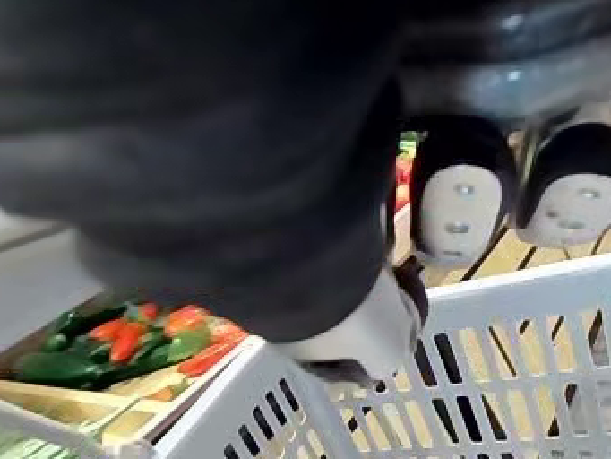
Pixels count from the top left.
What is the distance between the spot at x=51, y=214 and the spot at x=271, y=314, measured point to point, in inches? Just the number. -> 1.3
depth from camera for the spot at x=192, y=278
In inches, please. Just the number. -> 2.8
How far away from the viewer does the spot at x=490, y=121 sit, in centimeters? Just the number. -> 8.5
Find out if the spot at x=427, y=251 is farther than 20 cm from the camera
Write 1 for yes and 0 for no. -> 0
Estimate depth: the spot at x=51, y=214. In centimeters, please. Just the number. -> 6.5
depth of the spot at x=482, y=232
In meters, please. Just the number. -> 0.095
